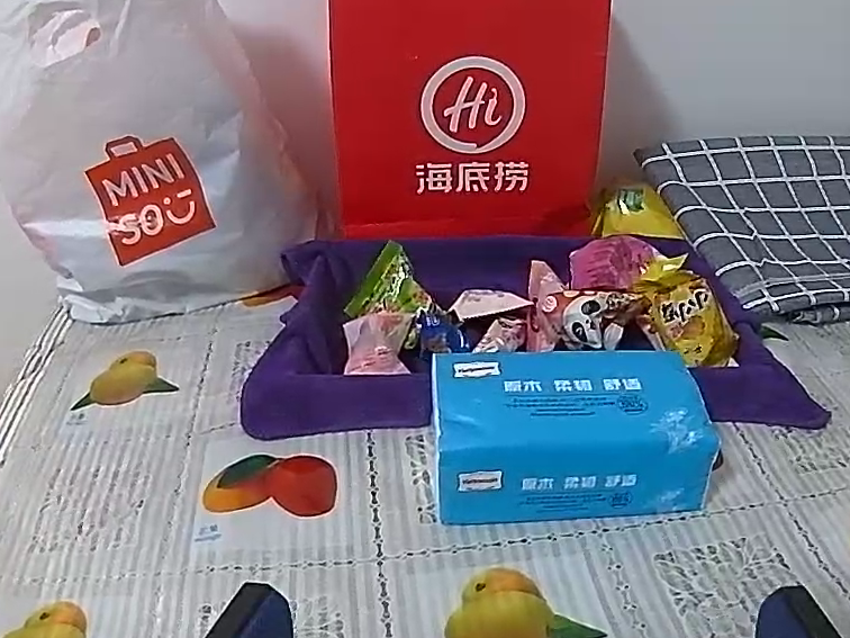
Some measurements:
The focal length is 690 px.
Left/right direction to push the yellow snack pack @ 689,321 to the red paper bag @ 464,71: left.
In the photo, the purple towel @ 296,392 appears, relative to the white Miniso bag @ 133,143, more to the right.
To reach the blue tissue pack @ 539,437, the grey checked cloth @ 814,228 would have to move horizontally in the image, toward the left.
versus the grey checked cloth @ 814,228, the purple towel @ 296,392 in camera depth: closer
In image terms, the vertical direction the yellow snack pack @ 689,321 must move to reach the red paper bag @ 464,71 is up.
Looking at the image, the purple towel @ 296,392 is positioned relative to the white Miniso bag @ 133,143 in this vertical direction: down.
